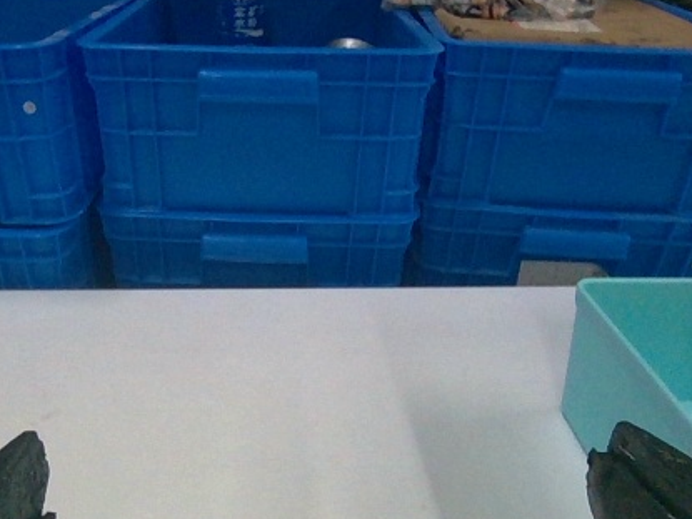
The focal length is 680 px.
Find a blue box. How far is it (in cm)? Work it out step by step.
Location: (217, 251)
Edge pixels: (110, 246), (403, 251)
Apparent size = sqrt((403 - 110)^2 + (251 - 246)^2) = 293 px
True size ≈ 28.8 cm
Depth = focal length * true size / apparent size = 680 * 28.8 / 293 = 66.8 cm
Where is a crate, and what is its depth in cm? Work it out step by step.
Location: (295, 125)
Edge pixels: (96, 98), (423, 101)
Apparent size = sqrt((423 - 96)^2 + (101 - 98)^2) = 327 px
True size ≈ 28.5 cm
Depth = focal length * true size / apparent size = 680 * 28.5 / 327 = 59.3 cm
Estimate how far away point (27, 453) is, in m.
0.094
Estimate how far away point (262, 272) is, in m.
0.667
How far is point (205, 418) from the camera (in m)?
0.474
